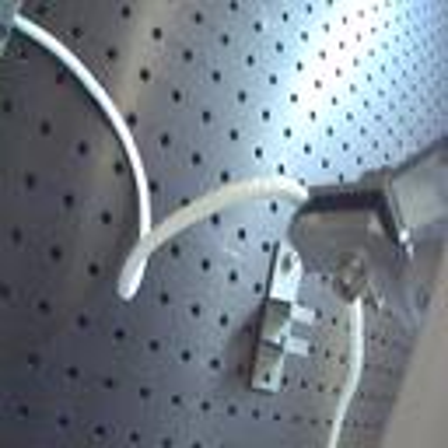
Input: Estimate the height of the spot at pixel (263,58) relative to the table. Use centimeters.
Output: 0.0
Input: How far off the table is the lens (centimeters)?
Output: 21.5
